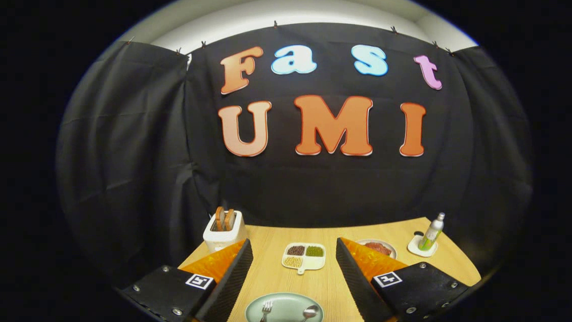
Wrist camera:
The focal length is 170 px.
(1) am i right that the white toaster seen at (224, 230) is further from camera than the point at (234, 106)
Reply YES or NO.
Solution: NO
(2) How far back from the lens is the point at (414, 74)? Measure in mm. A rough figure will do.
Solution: 555 mm
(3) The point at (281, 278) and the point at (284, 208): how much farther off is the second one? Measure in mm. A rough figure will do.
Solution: 451 mm
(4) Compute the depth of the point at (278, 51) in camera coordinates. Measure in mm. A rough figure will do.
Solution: 714 mm
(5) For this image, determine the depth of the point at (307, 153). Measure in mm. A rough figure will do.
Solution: 784 mm
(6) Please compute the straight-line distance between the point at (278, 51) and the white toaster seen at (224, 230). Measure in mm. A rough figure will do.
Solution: 994 mm
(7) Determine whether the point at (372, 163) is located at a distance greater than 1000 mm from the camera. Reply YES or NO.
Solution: NO
